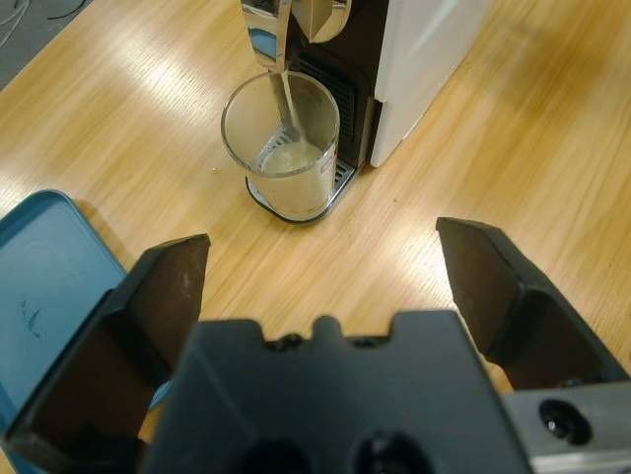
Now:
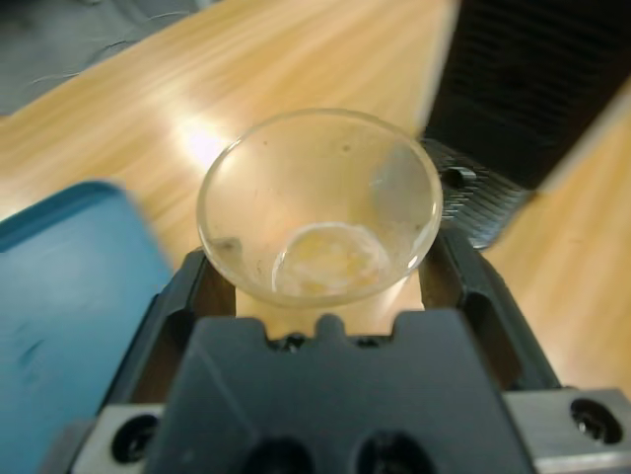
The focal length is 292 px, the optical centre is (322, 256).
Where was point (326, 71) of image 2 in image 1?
[216, 55]
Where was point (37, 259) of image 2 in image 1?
[20, 255]
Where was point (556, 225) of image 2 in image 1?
[387, 189]
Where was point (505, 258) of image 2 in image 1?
[345, 219]
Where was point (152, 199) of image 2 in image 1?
[89, 199]
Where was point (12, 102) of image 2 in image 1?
out of view
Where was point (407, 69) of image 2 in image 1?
hidden
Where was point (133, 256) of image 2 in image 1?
[85, 245]
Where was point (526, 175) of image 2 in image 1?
[351, 159]
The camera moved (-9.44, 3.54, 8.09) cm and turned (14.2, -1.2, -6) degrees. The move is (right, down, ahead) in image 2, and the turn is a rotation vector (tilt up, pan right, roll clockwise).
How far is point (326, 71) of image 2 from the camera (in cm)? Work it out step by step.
Same point in image 1: (216, 55)
Lens distortion: small
Without the rotation = (216, 55) rotated by (-14.2, 1.2, 6) degrees = (251, 141)
Parallax in x = 251 - 326 = -75 px
Pixels from centre = 251 - 322 = -71 px
Depth = (focal length × move right - pixels from centre × move ahead) / parallax = (292 × (-9.44) - (-71) × 8.09) / (-75) = (-2756.48 - (-574.39)) / (-75) = -2182.09 / (-75) = 29.1 cm
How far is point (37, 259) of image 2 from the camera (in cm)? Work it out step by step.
Same point in image 1: (20, 255)
Lens distortion: too large to triangulate
Depth by eye ≈ 19.9 cm
